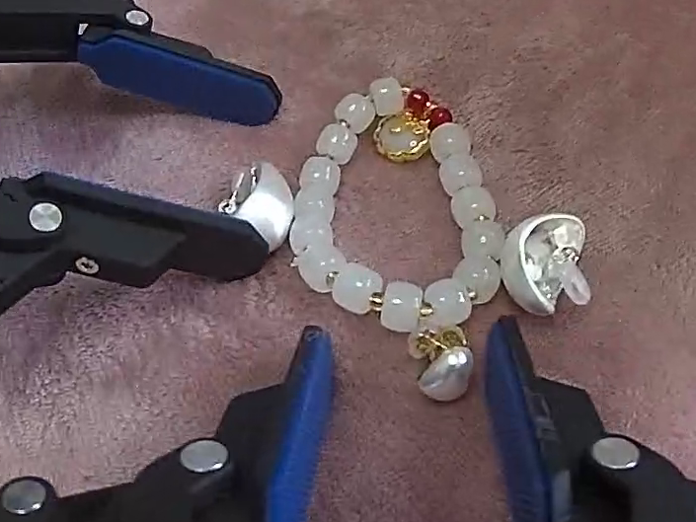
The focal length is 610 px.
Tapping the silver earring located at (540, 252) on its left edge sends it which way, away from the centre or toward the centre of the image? Away from the centre.
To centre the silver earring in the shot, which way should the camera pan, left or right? Right.
